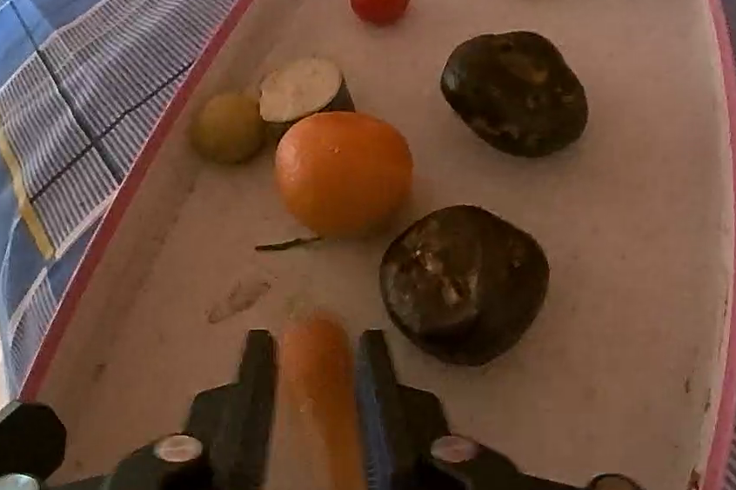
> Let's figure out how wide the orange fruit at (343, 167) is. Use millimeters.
Something like 40 mm.
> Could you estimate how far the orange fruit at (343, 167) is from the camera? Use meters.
The orange fruit at (343, 167) sits about 0.148 m away.
